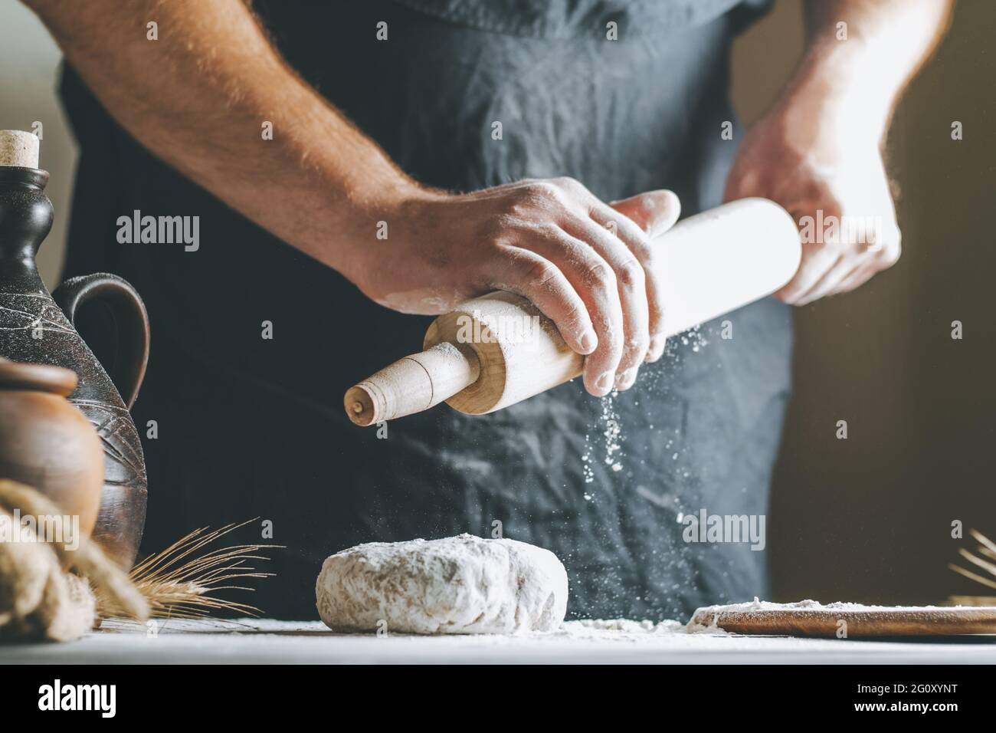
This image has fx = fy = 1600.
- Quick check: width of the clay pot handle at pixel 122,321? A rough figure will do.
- The breadth of the clay pot handle at pixel 122,321 is about 5 cm.
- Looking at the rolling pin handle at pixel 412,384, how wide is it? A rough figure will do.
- From the image, the width of the rolling pin handle at pixel 412,384 is estimated at 3 cm.
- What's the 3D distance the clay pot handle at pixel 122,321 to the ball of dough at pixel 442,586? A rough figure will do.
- The Euclidean distance from the clay pot handle at pixel 122,321 to the ball of dough at pixel 442,586 measures 32 cm.
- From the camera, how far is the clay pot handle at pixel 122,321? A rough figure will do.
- The camera is separated from the clay pot handle at pixel 122,321 by 115 cm.
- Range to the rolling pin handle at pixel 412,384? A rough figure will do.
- The camera is separated from the rolling pin handle at pixel 412,384 by 103 cm.
